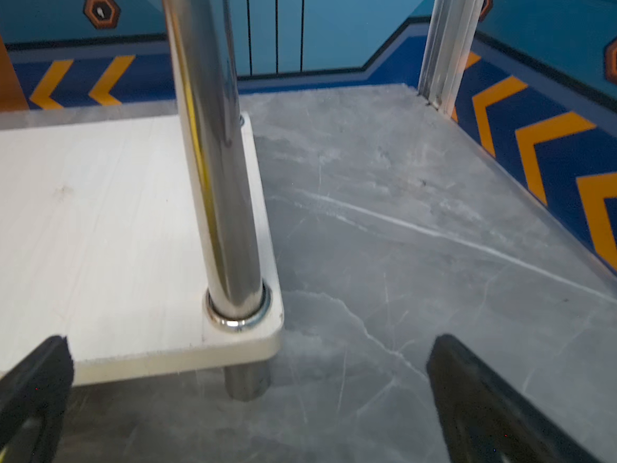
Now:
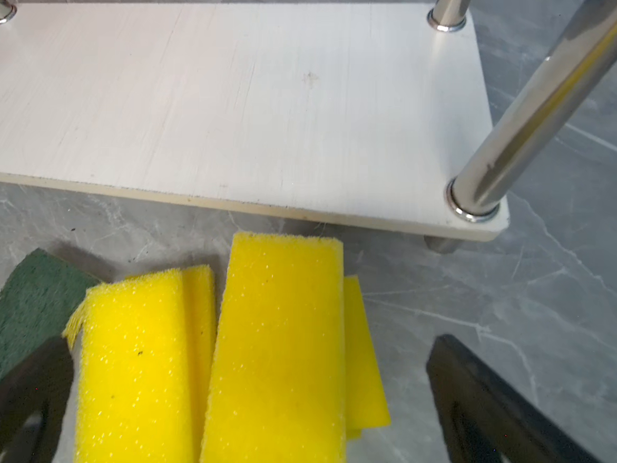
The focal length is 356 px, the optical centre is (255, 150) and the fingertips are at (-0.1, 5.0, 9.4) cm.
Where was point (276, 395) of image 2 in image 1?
out of view
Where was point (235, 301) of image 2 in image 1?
out of view
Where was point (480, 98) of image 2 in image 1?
[252, 188]
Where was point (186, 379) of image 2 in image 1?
out of view
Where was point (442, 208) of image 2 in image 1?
[199, 322]
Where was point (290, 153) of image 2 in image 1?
out of view
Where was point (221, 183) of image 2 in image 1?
out of view
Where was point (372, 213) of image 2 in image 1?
[97, 352]
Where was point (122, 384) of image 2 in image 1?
out of view
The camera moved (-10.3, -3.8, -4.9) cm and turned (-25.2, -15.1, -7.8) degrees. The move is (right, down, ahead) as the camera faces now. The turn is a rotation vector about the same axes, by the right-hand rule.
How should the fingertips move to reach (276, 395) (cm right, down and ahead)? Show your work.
Match in image 1: out of view, so can't triangulate
Depth: about 17.1 cm
Right of the camera: about 1.0 cm
Down from the camera: about 11.0 cm
Offset = (right, down, depth) - fingertips = (1.0, 11.0, 17.1) - (-0.1, 5.0, 9.4) = (1.1, 6.0, 7.7) cm
Would the fingertips close on that exact spot? no
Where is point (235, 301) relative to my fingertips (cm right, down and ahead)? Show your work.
Match in image 1: out of view, so can't triangulate
Depth: about 19.7 cm
Right of the camera: about -1.1 cm
Down from the camera: about 7.8 cm
Offset = (right, down, depth) - fingertips = (-1.1, 7.8, 19.7) - (-0.1, 5.0, 9.4) = (-1.0, 2.8, 10.3) cm
Would the fingertips close on that exact spot? no
